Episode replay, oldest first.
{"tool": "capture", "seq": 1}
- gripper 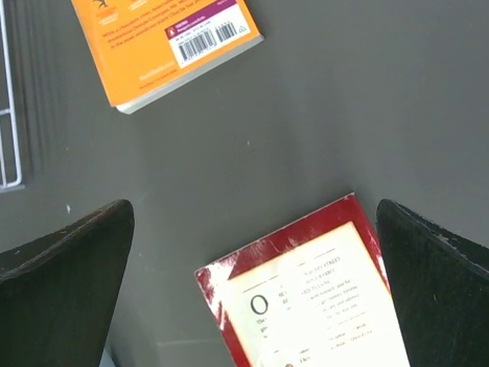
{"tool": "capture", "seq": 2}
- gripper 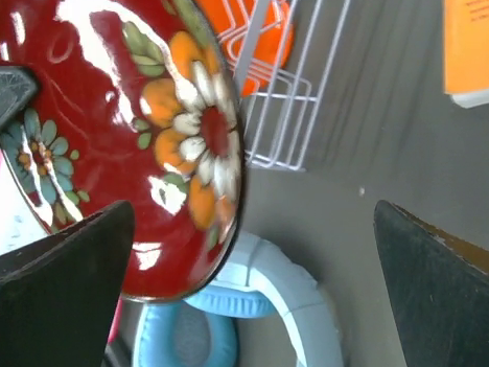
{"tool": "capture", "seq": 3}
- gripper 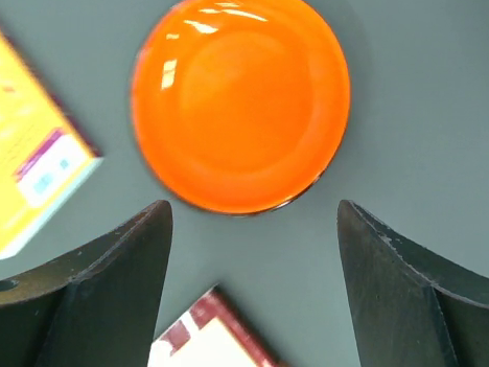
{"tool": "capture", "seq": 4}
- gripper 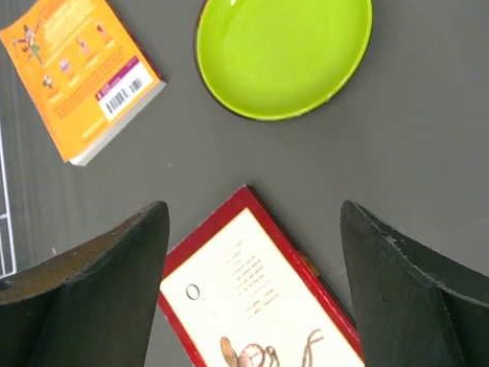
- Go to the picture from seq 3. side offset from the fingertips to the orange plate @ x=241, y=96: 11 mm to the left.
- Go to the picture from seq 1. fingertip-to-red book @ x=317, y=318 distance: 164 mm.
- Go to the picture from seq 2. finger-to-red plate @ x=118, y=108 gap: 74 mm.
